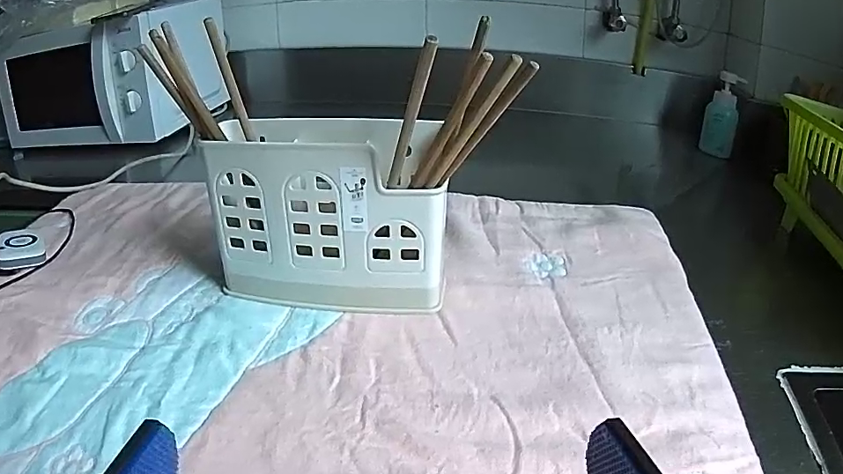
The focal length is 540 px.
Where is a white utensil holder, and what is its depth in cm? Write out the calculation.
Position in the image: (308, 224)
Edges: (212, 213), (445, 216)
Span in the image = √((445 − 212)² + (216 − 213)²) = 233 px
Physical span ≈ 19.0 cm
Depth = focal length × physical span ÷ span in the image = 540 × 19.0 ÷ 233 = 44.0 cm
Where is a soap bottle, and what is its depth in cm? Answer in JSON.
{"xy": [720, 121], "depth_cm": 83.6}
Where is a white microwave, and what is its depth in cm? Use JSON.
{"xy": [69, 85], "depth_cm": 87.8}
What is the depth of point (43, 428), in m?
0.330
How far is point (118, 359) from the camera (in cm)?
39.5
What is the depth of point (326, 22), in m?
1.088
